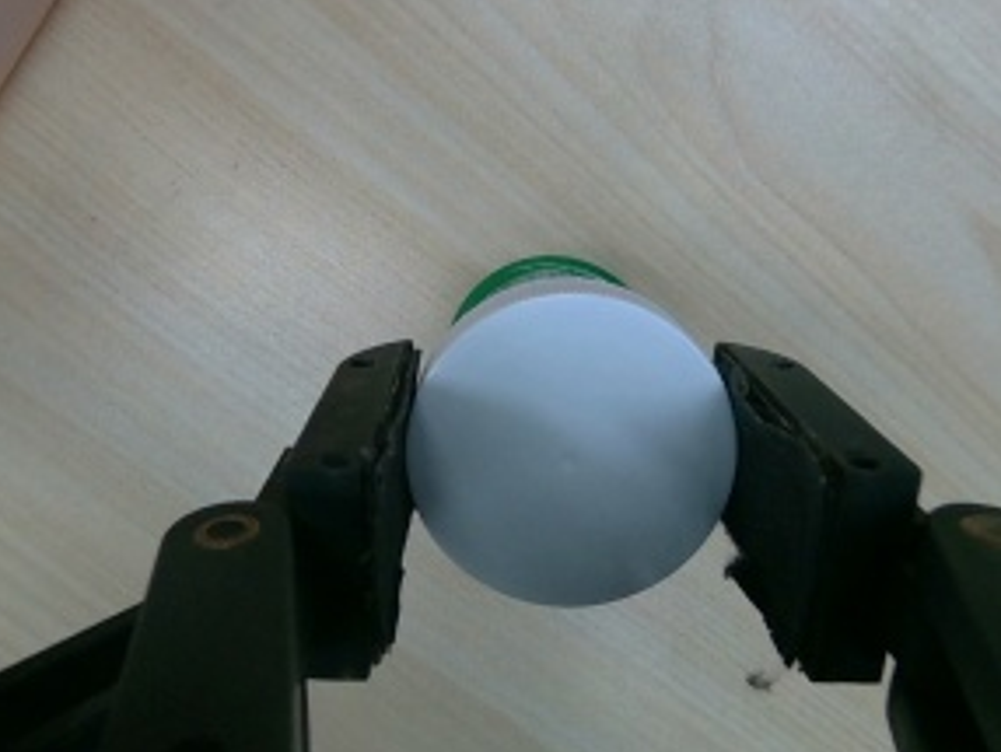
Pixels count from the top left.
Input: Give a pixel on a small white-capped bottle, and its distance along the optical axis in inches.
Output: (572,452), 3.4 inches
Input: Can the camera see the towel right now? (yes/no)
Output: No.
